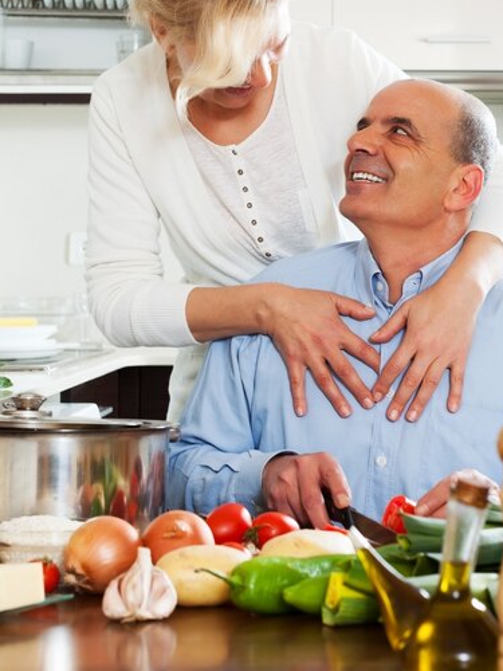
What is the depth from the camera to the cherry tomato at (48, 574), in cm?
101.3
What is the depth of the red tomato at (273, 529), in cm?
113.8
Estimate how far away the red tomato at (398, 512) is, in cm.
120.1
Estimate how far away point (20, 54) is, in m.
3.641
